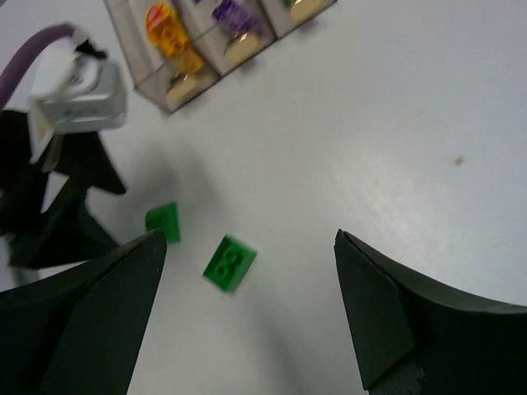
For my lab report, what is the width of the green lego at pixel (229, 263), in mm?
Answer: 36 millimetres
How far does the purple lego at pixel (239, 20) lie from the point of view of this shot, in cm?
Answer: 36.7 centimetres
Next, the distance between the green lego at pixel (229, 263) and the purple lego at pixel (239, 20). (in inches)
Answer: 10.8 inches
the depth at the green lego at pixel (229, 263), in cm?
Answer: 31.9 centimetres
